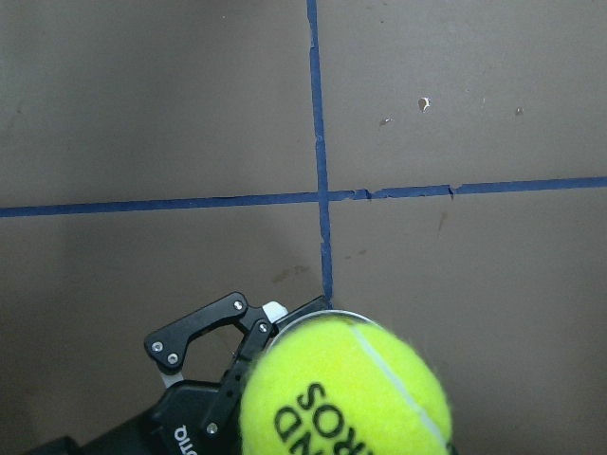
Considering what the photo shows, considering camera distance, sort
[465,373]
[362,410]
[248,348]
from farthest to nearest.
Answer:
1. [465,373]
2. [248,348]
3. [362,410]

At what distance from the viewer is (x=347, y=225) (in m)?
0.44

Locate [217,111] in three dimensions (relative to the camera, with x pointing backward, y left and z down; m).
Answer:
(-0.461, 0.091, -0.121)

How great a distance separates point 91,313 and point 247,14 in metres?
0.35

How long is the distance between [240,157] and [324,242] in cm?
12.3

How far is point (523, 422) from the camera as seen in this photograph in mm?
403

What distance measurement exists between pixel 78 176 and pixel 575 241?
0.50 m

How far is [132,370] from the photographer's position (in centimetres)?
42.4

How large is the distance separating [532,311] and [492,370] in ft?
0.22

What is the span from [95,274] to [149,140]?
5.80 inches

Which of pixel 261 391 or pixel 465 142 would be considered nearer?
pixel 261 391

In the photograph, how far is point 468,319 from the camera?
0.42 metres

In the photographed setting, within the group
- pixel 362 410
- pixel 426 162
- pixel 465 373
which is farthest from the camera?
pixel 426 162

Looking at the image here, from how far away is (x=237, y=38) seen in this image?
0.47 meters

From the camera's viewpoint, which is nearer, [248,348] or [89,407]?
[248,348]

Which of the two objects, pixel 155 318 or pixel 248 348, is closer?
pixel 248 348

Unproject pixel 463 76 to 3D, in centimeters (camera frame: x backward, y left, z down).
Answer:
(-45.4, -16.4, -15.5)

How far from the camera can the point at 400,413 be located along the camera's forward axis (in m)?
0.15

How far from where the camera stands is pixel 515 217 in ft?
1.41

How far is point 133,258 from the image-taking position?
17.38 inches

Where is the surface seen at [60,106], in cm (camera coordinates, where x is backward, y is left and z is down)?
(-46.9, 26.2, -12.8)

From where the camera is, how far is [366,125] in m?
0.45

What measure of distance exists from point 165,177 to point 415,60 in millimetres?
288
